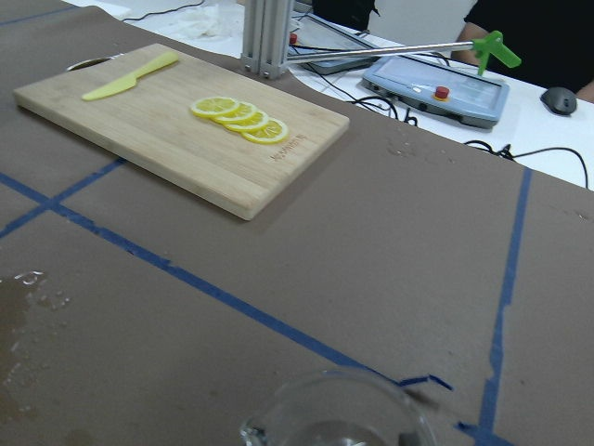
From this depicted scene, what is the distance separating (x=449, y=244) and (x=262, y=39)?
395 millimetres

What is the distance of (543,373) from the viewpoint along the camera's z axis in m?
0.329

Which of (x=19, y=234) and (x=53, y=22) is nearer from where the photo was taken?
(x=19, y=234)

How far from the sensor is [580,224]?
49.0cm

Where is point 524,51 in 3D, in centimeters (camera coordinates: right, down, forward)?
(72.1, -54.0, 136.1)

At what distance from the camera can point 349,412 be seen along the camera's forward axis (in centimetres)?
26.8

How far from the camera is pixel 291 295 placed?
0.350 m

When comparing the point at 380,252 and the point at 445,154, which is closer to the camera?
the point at 380,252

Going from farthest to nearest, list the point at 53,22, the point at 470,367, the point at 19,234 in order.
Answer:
1. the point at 53,22
2. the point at 19,234
3. the point at 470,367

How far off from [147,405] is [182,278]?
104 mm

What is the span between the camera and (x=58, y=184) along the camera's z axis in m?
0.406

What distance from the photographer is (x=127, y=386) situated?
0.273m

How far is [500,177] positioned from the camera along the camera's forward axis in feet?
1.769

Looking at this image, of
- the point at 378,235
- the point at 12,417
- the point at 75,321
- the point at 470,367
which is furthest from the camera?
the point at 378,235

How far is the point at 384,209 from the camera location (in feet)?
1.495

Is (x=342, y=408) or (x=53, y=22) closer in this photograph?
(x=342, y=408)

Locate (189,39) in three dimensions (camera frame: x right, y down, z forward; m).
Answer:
(-0.253, -0.425, 1.001)

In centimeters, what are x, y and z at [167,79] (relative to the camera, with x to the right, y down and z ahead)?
(-17.3, -18.8, 56.8)

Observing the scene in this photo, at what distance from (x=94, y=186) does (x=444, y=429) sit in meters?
0.363

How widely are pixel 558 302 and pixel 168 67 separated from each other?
0.545 m

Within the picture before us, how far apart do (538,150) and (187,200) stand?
72.7 centimetres

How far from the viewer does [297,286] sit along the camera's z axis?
358mm
